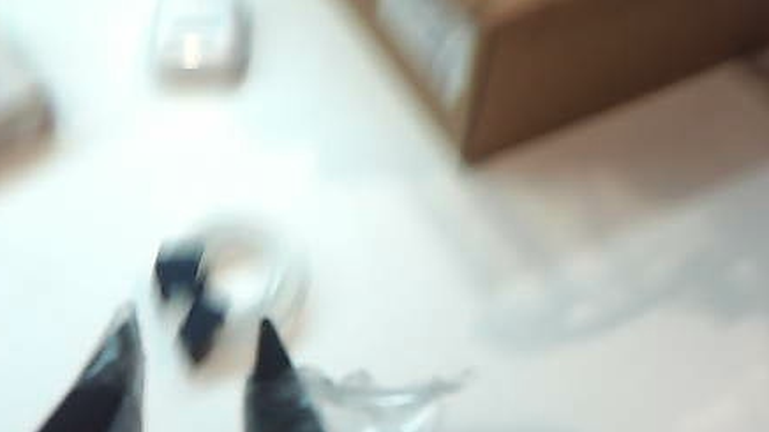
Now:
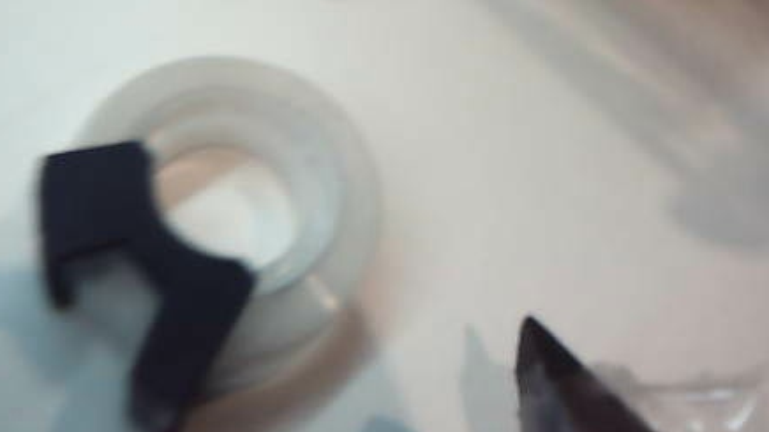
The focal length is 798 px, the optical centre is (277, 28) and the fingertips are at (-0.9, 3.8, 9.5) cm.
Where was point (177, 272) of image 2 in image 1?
[201, 294]
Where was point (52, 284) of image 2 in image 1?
[162, 293]
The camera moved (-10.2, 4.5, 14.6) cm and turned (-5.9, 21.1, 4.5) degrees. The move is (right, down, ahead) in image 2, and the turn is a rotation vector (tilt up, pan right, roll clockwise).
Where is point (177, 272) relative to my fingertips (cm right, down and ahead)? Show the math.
Match in image 1: (201, 294)
Lens distortion: small
With the camera's turn undone = (201, 294) rotated by (5.9, -21.1, -4.5) degrees = (-93, 245)
Parallax in x = -93 - 177 = -270 px
Pixels from centre = -93 - 277 = -370 px
Depth = (focal length × move right - pixels from centre × move ahead) / parallax = (798 × (-10.2) - (-370) × 14.6) / (-270) = (-8139.6 - (-5402)) / (-270) = -2737.6 / (-270) = 10.1 cm
Right of the camera = (x - centre x) × depth / focal length = (177 - 277) × 10.1 / 798 = -1.3 cm
Down from the camera = (y - centre y) × depth / focal length = (272 - 28) × 10.1 / 798 = 3.1 cm
From the fingertips = (right, down, depth) - fingertips = (-1.3, 3.1, 10.1) - (-0.9, 3.8, 9.5) = (-0.4, -0.7, 0.6) cm
Between the fingers? maybe
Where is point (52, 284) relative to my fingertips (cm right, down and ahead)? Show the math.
Match in image 1: (162, 293)
Lens distortion: small
With the camera's turn undone = (162, 293) rotated by (5.9, -21.1, -4.5) degrees = (-140, 252)
Parallax in x = -140 - 52 = -192 px
Pixels from centre = -140 - 277 = -417 px
Depth = (focal length × move right - pixels from centre × move ahead) / parallax = (798 × (-10.2) - (-417) × 14.6) / (-192) = (-8139.6 - (-6088.2)) / (-192) = -2051.4 / (-192) = 10.7 cm
Right of the camera = (x - centre x) × depth / focal length = (52 - 277) × 10.7 / 798 = -3.0 cm
Down from the camera = (y - centre y) × depth / focal length = (284 - 28) × 10.7 / 798 = 3.4 cm
From the fingertips = (right, down, depth) - fingertips = (-3.0, 3.4, 10.7) - (-0.9, 3.8, 9.5) = (-2.1, -0.4, 1.2) cm
Between the fingers? maybe
